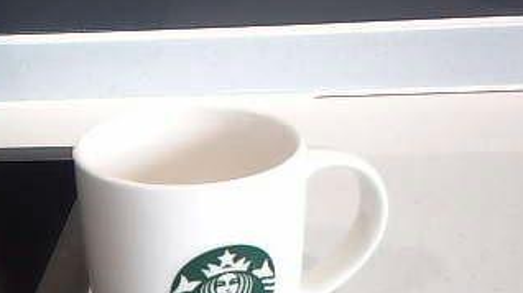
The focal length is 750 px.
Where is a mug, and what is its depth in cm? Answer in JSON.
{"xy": [208, 252], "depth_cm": 25.2}
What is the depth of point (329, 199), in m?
0.426
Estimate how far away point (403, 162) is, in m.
0.470
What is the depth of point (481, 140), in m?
0.499
